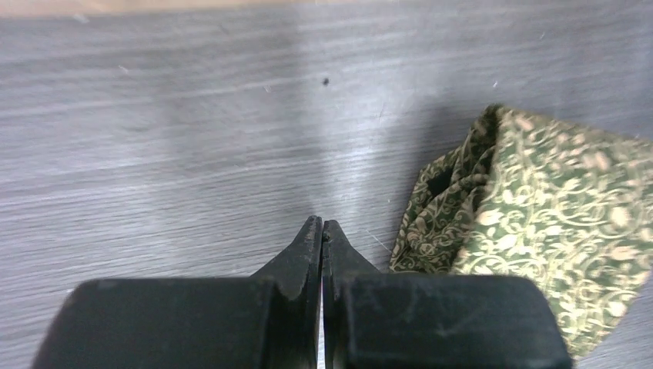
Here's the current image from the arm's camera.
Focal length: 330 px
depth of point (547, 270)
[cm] Estimated at 12.3cm.
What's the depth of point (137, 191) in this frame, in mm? Maybe 145mm.
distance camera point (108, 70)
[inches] That's 5.2in.
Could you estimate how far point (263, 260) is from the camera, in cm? About 16.4cm from the camera.
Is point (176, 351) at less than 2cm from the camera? Nope
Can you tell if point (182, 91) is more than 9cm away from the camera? Yep
